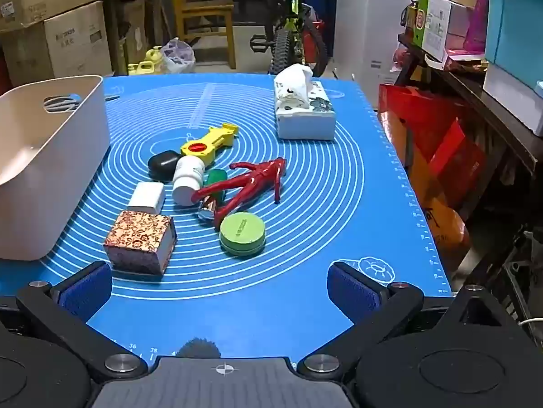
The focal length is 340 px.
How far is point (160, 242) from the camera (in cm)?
31.7
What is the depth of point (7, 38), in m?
0.96
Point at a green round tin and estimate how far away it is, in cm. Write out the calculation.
Pixel: (243, 234)
Endpoints: (219, 234), (265, 234)
Apparent size = 265 - 219 = 46 px
Real size ≈ 4.8 cm
Distance = focal length × real size / apparent size = 340 × 4.8 / 46 = 35.5 cm
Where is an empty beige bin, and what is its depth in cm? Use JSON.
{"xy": [14, 213], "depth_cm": 28.9}
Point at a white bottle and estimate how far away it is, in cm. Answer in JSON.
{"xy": [188, 179], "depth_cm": 40.0}
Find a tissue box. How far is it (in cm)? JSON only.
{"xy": [304, 113], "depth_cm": 49.6}
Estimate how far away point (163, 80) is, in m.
0.77
